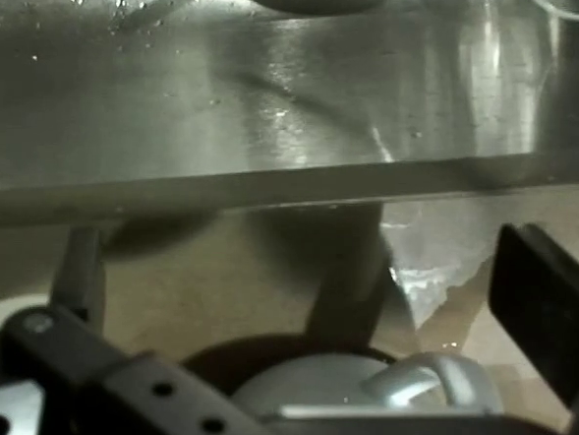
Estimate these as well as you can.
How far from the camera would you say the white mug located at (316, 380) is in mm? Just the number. 217
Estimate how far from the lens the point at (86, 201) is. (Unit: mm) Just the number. 199
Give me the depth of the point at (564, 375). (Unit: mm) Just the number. 147
